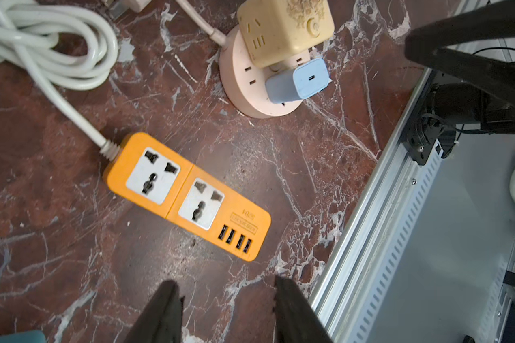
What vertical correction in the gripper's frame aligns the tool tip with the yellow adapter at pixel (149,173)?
Down by 3.4 centimetres.
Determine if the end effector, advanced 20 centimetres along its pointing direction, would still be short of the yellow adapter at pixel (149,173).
No.
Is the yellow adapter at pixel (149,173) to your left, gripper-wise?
Yes.
